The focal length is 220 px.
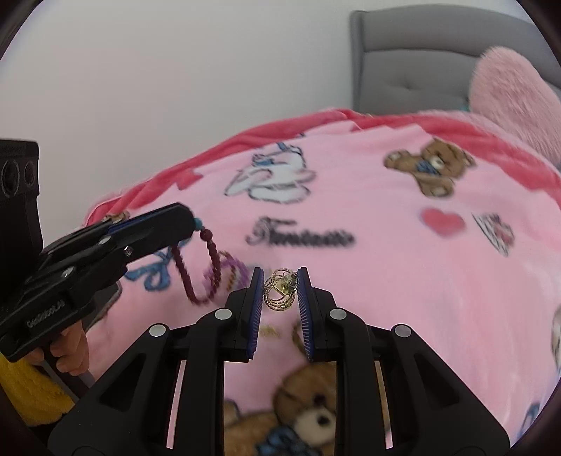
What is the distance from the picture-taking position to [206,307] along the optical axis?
260 millimetres

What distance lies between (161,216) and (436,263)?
295 mm

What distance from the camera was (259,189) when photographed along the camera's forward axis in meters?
0.41

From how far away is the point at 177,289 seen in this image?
0.29 m

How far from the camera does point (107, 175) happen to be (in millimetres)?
608

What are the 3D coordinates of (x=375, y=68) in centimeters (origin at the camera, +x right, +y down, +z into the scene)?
(46.0, -73.2, 76.0)

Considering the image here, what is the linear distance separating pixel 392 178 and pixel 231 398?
0.44m

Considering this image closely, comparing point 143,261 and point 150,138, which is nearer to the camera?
point 143,261

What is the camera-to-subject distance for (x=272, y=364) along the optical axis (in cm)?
19.0

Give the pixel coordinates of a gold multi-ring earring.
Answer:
[279,289]

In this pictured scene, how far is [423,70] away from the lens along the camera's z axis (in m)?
0.55

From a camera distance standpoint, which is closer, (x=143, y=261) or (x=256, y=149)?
(x=143, y=261)

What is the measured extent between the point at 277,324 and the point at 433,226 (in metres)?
0.26

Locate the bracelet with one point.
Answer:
(214,260)

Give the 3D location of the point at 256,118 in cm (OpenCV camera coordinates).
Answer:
(-9.3, -42.2, 80.6)

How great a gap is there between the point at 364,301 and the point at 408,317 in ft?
0.19

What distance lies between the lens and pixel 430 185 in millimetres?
337

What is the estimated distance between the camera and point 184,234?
0.11 meters

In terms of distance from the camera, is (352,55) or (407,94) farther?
(352,55)
